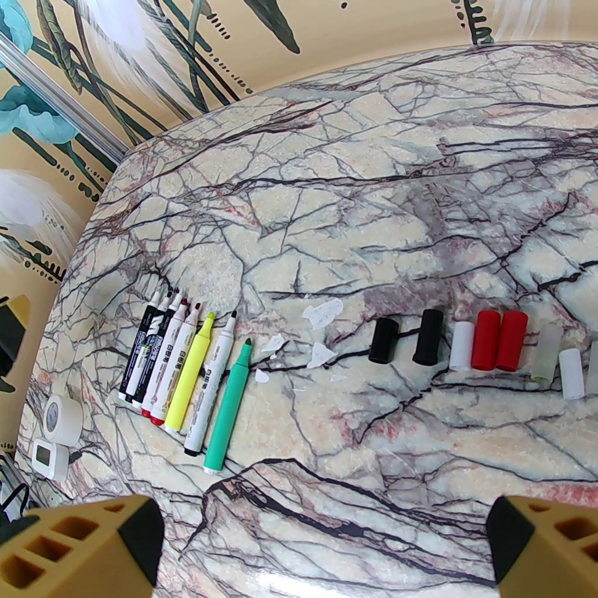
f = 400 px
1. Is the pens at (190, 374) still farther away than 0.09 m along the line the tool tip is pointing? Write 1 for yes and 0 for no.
1
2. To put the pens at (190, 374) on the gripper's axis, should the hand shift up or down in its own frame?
down
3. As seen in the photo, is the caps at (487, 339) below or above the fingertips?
above
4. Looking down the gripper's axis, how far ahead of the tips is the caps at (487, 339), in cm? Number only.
14.4
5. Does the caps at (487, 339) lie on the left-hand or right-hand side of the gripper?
right
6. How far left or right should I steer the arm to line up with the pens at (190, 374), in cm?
13.1 left
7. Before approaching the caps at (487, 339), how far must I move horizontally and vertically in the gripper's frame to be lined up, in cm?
10.0 right / 4.6 down
